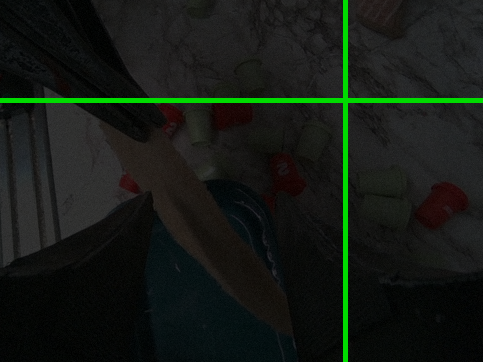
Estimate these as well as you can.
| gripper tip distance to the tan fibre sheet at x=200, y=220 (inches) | 0.4 |
